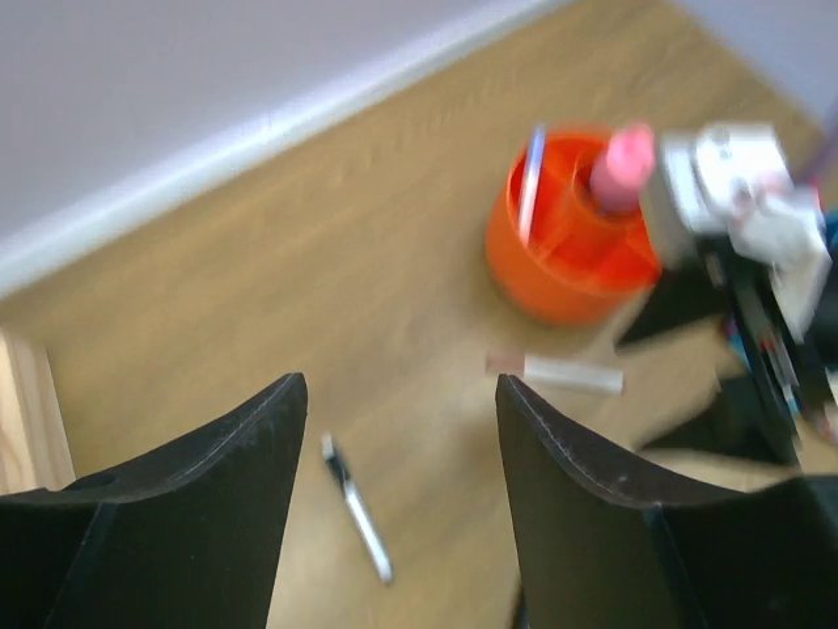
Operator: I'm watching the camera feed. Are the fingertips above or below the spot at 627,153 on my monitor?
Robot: below
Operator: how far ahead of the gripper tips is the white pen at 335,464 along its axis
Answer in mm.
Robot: 88 millimeters
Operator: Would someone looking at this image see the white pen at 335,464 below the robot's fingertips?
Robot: yes
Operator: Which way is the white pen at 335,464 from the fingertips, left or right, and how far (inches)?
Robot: 2.4 inches left
